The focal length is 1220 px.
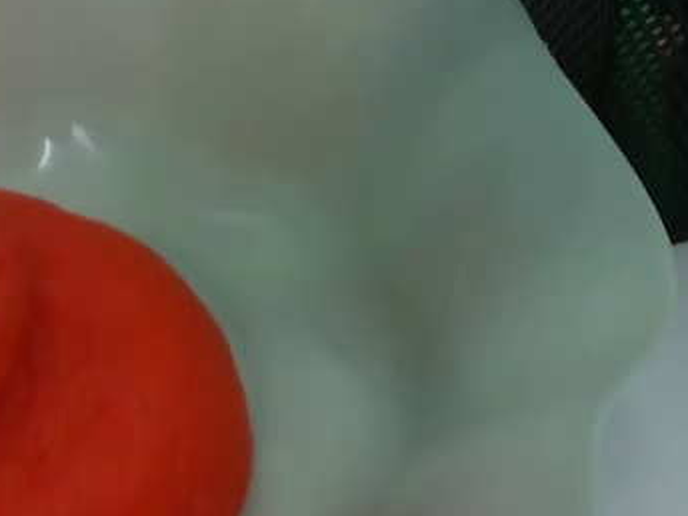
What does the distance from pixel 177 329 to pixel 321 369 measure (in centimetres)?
4.4

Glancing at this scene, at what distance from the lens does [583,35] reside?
215mm

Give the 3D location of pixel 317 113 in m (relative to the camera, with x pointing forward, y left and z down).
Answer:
(0.246, 0.005, -0.029)

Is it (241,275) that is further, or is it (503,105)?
(241,275)

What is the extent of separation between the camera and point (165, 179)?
0.860ft

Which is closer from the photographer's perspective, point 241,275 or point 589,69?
point 589,69

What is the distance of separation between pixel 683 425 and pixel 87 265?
11.5 cm

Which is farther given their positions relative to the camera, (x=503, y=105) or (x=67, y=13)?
(x=67, y=13)

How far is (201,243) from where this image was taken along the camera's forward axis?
254 millimetres

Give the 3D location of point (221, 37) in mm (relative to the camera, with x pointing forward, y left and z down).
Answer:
(251, 25, -46)

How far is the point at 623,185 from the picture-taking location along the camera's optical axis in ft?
0.650

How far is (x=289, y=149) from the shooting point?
25.2 centimetres

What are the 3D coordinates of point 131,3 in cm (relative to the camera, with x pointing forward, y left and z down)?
(25.3, 4.4, -5.3)

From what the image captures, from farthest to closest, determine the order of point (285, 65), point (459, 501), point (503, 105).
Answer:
point (285, 65) > point (503, 105) > point (459, 501)

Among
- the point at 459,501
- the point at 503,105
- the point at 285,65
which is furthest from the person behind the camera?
the point at 285,65

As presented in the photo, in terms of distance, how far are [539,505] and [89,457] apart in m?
0.065

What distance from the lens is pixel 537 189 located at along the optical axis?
0.206m

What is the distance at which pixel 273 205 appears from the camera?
25.6 cm

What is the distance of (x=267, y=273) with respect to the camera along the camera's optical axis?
24.9cm

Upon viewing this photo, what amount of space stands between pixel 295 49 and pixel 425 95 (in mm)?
33

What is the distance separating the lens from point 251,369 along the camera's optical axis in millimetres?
237

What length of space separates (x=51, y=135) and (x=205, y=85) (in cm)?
3.7

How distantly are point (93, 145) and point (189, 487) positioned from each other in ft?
0.331
